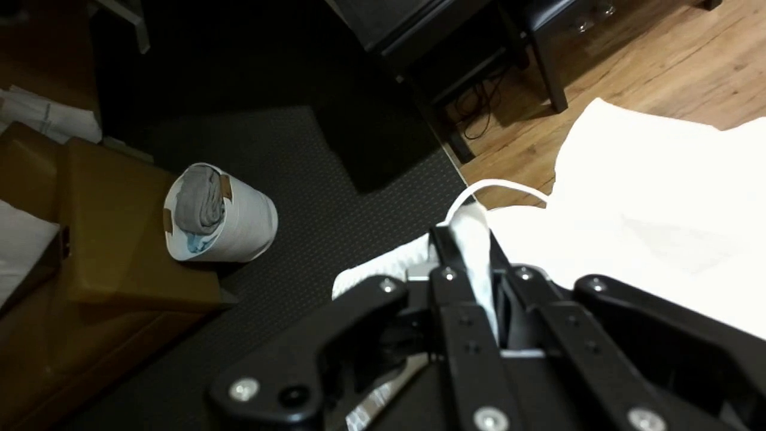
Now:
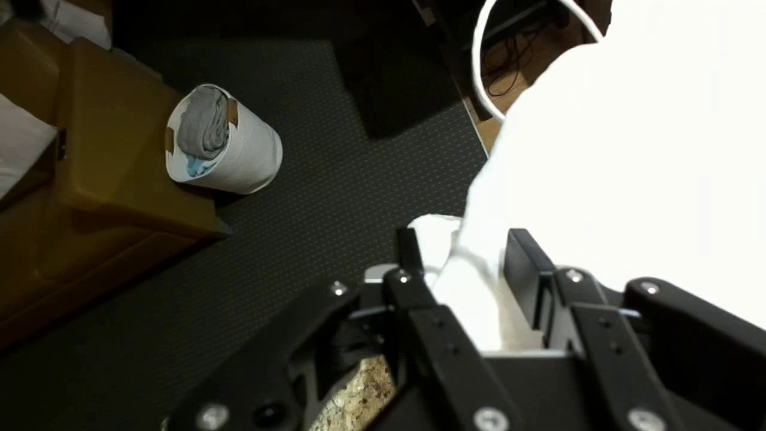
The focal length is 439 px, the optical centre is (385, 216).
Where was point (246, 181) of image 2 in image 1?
[246, 249]
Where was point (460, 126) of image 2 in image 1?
[444, 171]
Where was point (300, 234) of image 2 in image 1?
[304, 295]
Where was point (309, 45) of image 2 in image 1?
[290, 112]
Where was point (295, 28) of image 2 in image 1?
[275, 98]
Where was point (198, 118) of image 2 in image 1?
[193, 196]
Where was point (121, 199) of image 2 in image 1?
[127, 286]
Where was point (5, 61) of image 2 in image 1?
[4, 169]
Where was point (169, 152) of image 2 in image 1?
[168, 233]
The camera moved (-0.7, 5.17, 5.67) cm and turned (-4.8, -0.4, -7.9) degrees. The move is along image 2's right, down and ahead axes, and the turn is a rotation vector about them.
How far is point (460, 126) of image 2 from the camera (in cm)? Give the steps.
Same point in image 1: (444, 171)
Lens distortion: small
With the camera's turn undone = (444, 171) rotated by (4.8, 0.4, 7.9) degrees = (456, 142)
Shift in y = 142 − 126 = 16 px
Pixels from centre = 142 − 216 = -74 px
Depth = (focal length × move down − pixels from centre × move ahead) ÷ shift = (439 × 5.17 − (-74) × 5.67) ÷ 16 = (2269.63 − (-419.58)) ÷ 16 = 2689.21 ÷ 16 = 168.1 cm
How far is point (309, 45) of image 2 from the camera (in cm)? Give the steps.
Same point in image 1: (290, 112)
Lens distortion: small
With the camera's turn undone = (290, 112) rotated by (4.8, 0.4, 7.9) degrees = (309, 60)
Shift in y = 60 − 45 = 15 px
Pixels from centre = 60 − 216 = -156 px
Depth = (focal length × move down − pixels from centre × move ahead) ÷ shift = (439 × 5.17 − (-156) × 5.67) ÷ 15 = (2269.63 − (-884.52)) ÷ 15 = 3154.15 ÷ 15 = 210.3 cm
